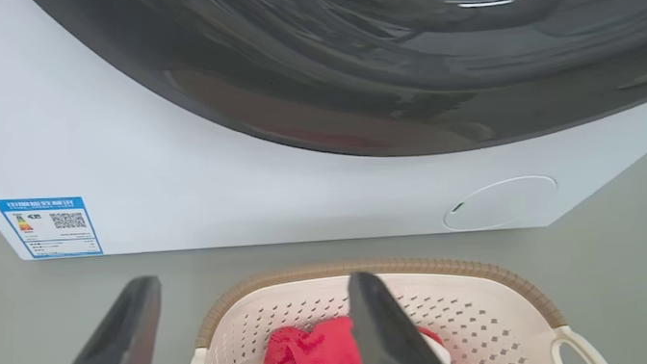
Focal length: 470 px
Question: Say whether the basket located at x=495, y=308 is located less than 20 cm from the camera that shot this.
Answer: no

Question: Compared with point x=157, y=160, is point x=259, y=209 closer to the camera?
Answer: no

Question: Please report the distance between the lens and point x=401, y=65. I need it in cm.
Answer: 27

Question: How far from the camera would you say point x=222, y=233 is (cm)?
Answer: 45

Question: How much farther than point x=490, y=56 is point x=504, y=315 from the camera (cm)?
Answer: 15

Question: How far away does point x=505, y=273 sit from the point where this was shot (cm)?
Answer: 41

